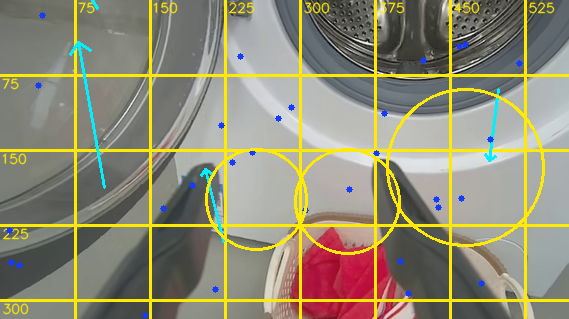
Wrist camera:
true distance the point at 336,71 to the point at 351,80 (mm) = 21
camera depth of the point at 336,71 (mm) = 460
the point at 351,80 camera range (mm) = 464
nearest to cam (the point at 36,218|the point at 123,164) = point at 36,218
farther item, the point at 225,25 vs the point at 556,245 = point at 556,245
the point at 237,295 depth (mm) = 607
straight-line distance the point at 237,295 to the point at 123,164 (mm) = 359
